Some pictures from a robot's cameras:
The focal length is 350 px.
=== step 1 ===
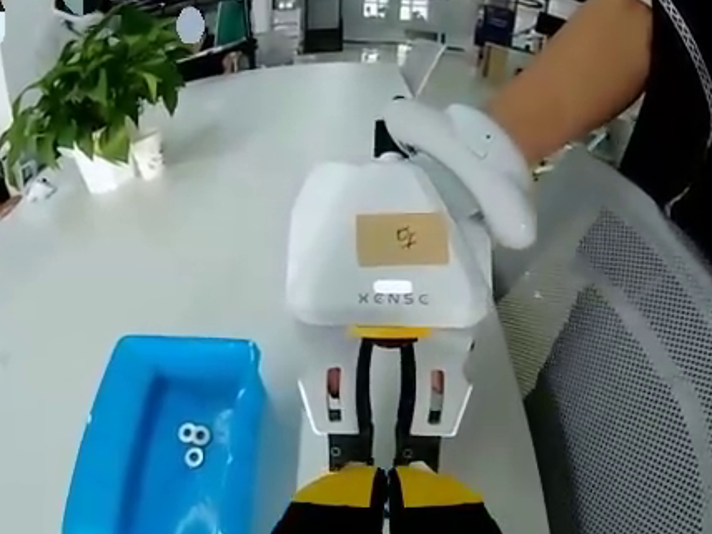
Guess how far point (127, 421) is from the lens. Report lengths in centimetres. 20.8 cm
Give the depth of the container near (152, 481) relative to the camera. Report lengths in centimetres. 18.8 cm
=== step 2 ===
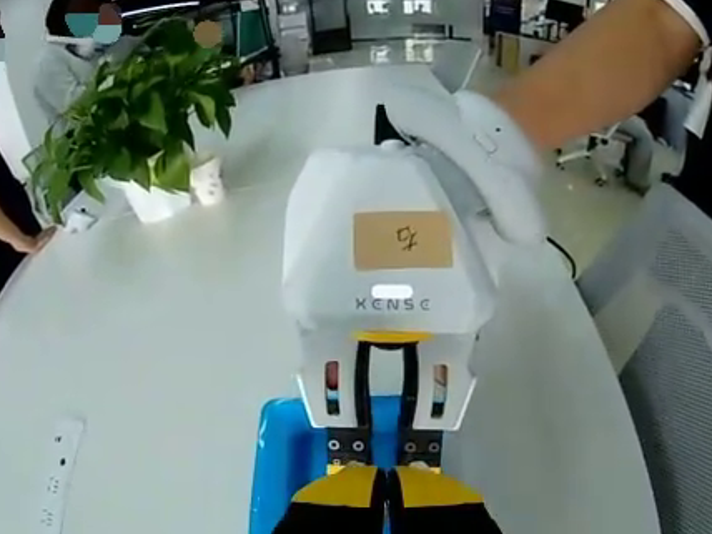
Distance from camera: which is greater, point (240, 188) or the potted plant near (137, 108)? point (240, 188)
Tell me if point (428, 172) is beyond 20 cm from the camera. no
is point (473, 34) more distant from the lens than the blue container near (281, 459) yes
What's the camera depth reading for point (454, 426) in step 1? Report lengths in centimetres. 15.3 cm
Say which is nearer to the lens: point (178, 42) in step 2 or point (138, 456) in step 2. point (138, 456) in step 2
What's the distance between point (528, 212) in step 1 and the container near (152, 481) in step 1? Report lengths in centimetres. 27.8 cm
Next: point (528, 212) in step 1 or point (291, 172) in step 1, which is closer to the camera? point (528, 212) in step 1
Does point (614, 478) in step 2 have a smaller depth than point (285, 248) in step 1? yes
